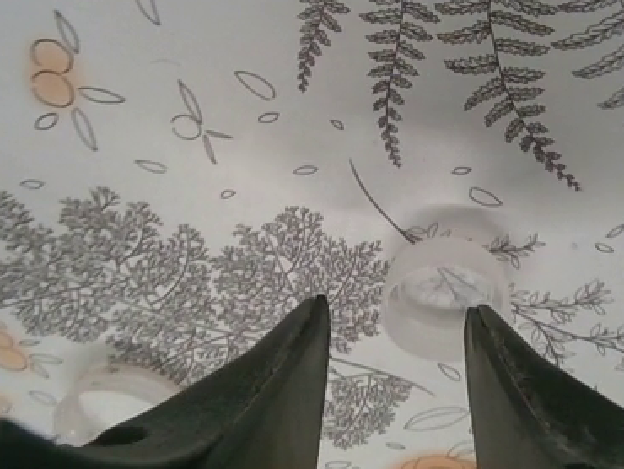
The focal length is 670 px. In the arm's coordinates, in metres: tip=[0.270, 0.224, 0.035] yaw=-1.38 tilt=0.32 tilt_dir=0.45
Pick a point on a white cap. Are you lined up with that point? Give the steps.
White cap: at (442, 291)
Spot straight below the gripper: (404, 254)
Gap right in the picture ≈ 0.010 m
Gap up in the picture ≈ -0.012 m
Picture right, in the arm's axes = (cos(yaw), sin(yaw)) = (cos(-1.38), sin(-1.38)) = (0.190, -0.982)
Picture up, in the arm's axes = (-sin(yaw), cos(yaw)) = (0.982, 0.190)
Move = gap right * picture right + gap up * picture up = 0.010 * (0.190, -0.982) + (-0.012) * (0.982, 0.190) = (-0.010, -0.012) m
Goal = tip + move = (0.270, 0.224) + (-0.010, -0.012) = (0.260, 0.212) m
Length of the move = sqrt((-0.010)^2 + (-0.012)^2) = 0.016 m
Lined up (within 0.02 m)? 0.016 < 0.02, so yes
